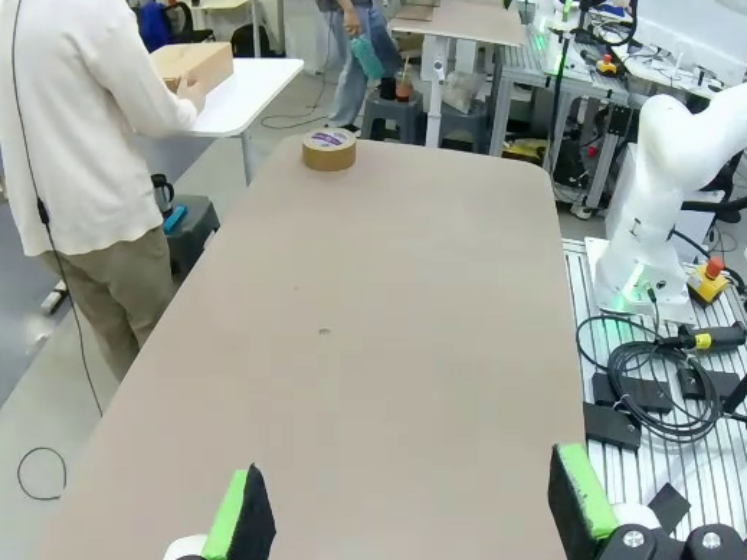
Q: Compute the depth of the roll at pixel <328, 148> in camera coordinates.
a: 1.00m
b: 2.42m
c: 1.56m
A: a: 1.00m
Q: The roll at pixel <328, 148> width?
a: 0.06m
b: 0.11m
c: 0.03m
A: b: 0.11m
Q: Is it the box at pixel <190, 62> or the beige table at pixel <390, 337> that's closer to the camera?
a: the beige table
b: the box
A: a: the beige table
